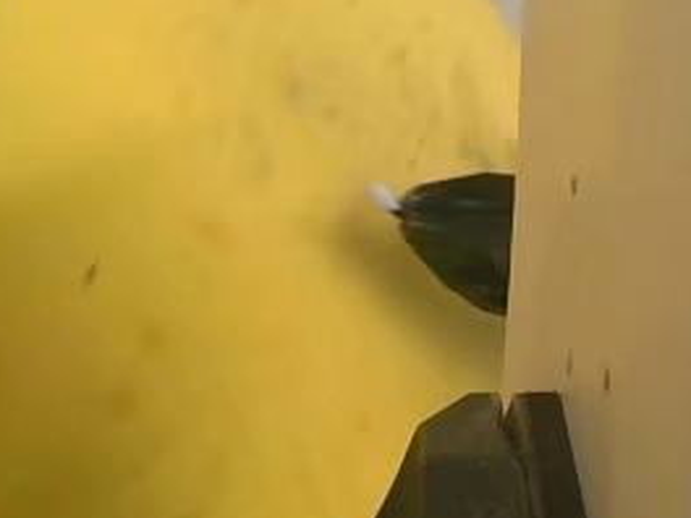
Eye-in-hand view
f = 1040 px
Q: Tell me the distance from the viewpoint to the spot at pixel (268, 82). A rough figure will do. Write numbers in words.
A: Twenty-five centimetres.
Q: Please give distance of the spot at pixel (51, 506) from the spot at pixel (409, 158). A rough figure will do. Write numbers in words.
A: Seventeen centimetres.
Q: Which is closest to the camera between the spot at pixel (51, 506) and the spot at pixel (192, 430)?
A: The spot at pixel (51, 506).
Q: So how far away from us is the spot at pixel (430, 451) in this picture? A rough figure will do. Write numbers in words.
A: Eight centimetres.
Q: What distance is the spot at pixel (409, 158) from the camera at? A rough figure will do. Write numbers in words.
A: Twenty-nine centimetres.
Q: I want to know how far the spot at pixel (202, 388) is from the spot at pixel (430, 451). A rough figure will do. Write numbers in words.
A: Eleven centimetres.
